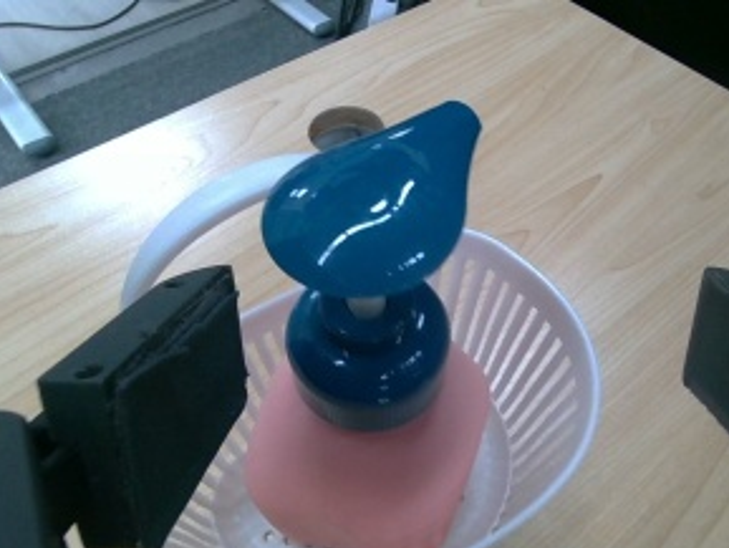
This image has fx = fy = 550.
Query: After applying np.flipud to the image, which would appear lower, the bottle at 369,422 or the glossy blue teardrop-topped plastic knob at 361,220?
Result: the glossy blue teardrop-topped plastic knob
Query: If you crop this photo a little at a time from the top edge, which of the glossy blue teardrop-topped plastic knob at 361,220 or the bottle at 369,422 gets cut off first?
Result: the glossy blue teardrop-topped plastic knob
